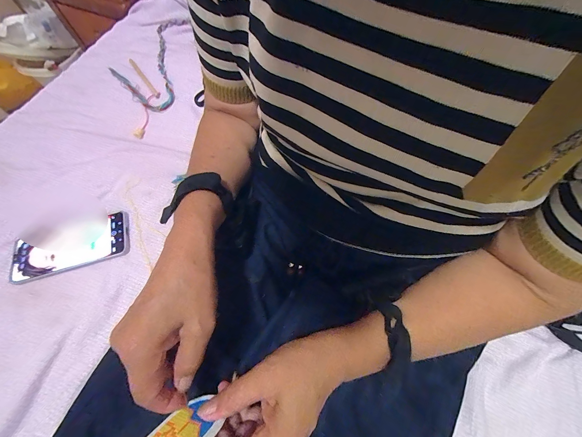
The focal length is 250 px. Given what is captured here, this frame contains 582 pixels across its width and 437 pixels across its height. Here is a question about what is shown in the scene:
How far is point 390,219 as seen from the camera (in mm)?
222

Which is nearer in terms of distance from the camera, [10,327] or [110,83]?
[10,327]

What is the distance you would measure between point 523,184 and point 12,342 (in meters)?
0.564

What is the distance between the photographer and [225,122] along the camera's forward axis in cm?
29.6

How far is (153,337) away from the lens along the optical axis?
0.170 meters

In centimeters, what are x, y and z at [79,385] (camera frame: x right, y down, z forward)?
(-26.3, 20.7, 31.3)

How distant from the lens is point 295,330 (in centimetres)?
26.9

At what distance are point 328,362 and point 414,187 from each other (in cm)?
15.4

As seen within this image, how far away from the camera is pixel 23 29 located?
0.937m

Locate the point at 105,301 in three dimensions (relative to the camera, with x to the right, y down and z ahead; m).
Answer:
(-0.260, 0.116, 0.353)

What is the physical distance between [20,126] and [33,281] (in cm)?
37.1

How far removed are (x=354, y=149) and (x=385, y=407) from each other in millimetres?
250

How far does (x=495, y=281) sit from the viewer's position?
0.228 m

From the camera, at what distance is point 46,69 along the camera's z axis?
3.496 ft

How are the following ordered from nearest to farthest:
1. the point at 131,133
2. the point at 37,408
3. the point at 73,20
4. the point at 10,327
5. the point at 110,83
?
the point at 37,408 < the point at 10,327 < the point at 131,133 < the point at 110,83 < the point at 73,20

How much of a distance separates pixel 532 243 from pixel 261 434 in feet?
0.838

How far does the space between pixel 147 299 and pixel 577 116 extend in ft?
0.864

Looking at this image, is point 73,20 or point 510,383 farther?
point 73,20

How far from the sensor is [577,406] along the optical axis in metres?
0.303

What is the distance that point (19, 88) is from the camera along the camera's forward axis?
3.951ft

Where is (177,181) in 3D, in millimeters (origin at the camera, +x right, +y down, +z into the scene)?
(-198, -64, 439)

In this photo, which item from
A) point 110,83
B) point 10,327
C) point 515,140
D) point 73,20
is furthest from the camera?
point 73,20

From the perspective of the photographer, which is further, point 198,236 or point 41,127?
point 41,127
